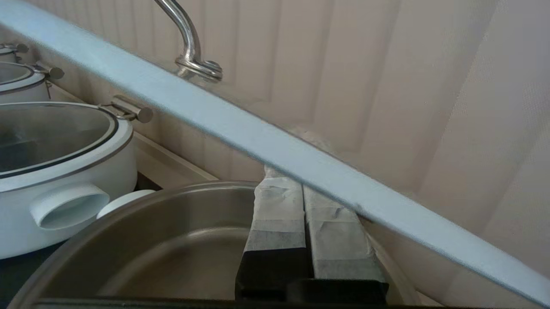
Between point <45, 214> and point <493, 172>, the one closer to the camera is point <493, 172>.
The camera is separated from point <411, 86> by 26.5 centimeters.
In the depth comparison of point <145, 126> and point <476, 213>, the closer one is point <476, 213>.
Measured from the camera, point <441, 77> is 24.8 centimeters away.
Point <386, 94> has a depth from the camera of 28.0 centimeters.
